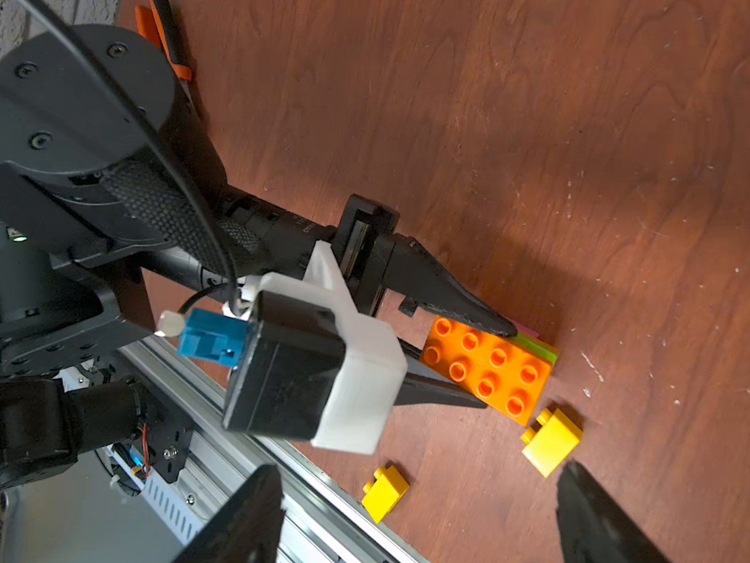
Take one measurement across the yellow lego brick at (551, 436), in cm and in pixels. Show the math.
Physical size ~ 3.4 cm
Endpoints: (529, 460), (569, 419)
Size in pixels = sqrt((569 - 529)**2 + (460 - 419)**2) = 57 px
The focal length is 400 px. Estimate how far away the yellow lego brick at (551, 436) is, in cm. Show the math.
Depth = focal length * physical size / size in pixels = 400 * 3.4 / 57 = 23.9 cm
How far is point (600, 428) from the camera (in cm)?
23.6
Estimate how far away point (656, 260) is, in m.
0.226
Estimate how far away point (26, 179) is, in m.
0.129
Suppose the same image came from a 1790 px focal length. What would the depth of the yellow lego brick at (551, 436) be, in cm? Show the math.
Depth = focal length * physical size / size in pixels = 1790 * 3.4 / 57 = 106.8 cm
